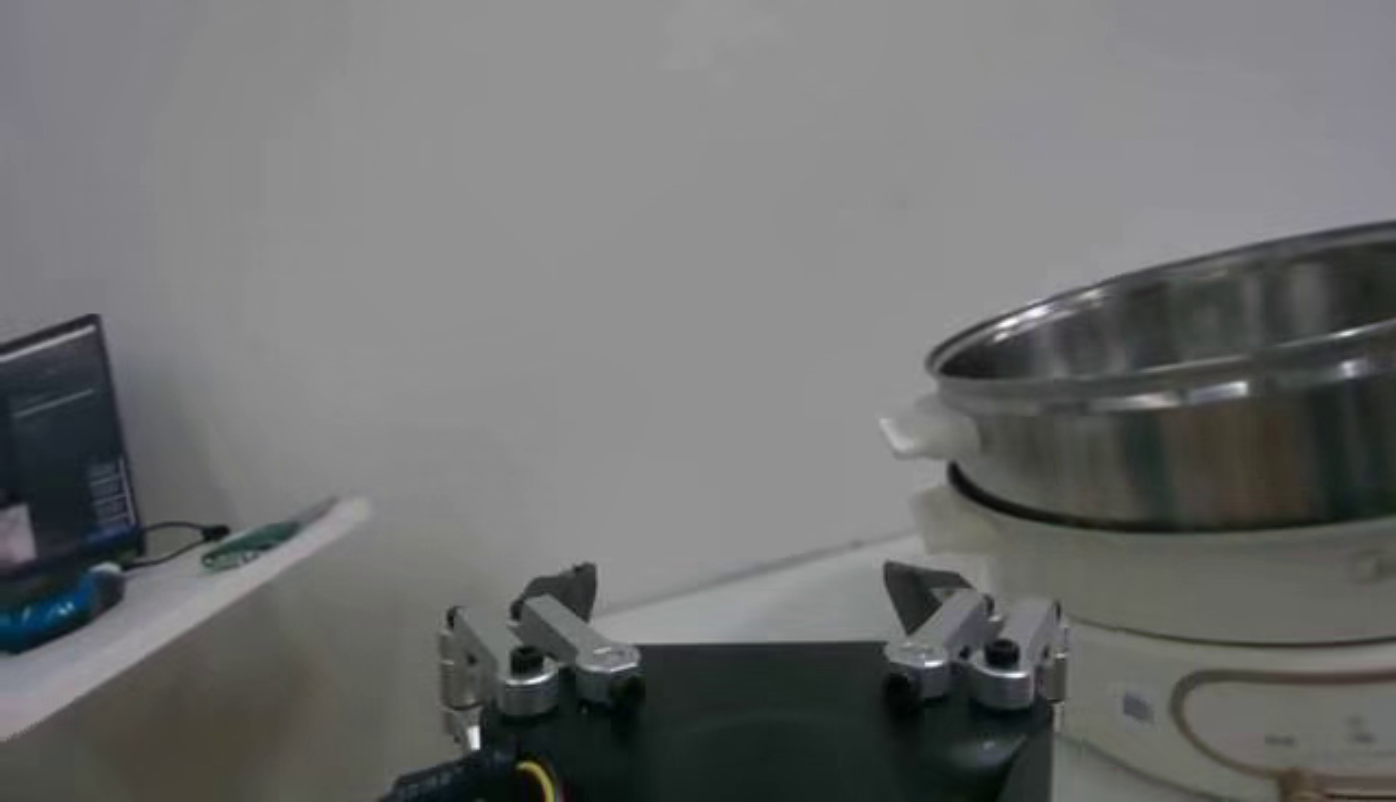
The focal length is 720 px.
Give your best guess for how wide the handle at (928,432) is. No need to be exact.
The real width of the handle at (928,432) is roughly 4 centimetres.
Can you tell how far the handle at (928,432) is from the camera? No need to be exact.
The z-distance from the camera to the handle at (928,432) is 39 centimetres.
